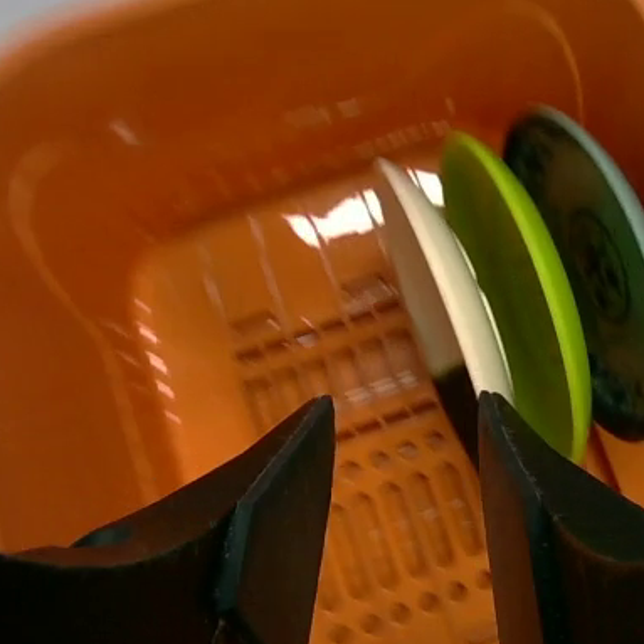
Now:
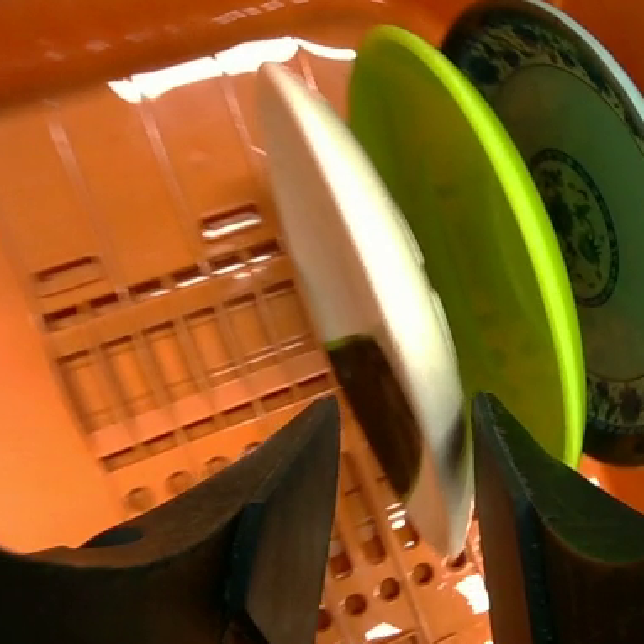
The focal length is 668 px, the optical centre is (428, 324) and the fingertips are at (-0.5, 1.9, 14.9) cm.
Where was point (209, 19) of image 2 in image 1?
[350, 147]
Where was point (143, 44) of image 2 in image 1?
[308, 168]
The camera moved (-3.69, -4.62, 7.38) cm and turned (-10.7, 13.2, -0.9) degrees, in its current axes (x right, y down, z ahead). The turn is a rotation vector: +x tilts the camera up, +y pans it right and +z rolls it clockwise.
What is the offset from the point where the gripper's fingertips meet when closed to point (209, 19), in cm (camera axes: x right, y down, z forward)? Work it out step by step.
In image 1: (350, 147)
Lens distortion: small, but the shift is too small to rely on once the turn is undone
Depth ≈ 24.2 cm
Right of the camera ≈ -8.1 cm
Down from the camera ≈ -11.2 cm
From the fingertips = (right, down, depth) - fingertips = (-8.1, -11.2, 24.2) - (-0.5, 1.9, 14.9) = (-7.6, -13.1, 9.3) cm
Would closing now pinch that exact spot? no
